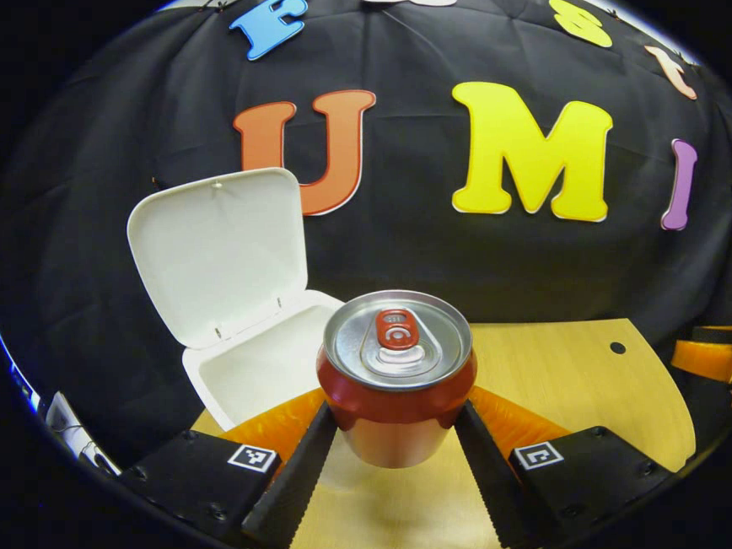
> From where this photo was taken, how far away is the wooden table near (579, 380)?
40.2 cm
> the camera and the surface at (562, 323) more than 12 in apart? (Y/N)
Y
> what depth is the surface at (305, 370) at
37.2 cm
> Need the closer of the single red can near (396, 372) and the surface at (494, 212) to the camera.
the single red can near (396, 372)
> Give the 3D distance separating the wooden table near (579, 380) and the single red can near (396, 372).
59.0 cm
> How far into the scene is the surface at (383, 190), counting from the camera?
47.5 cm
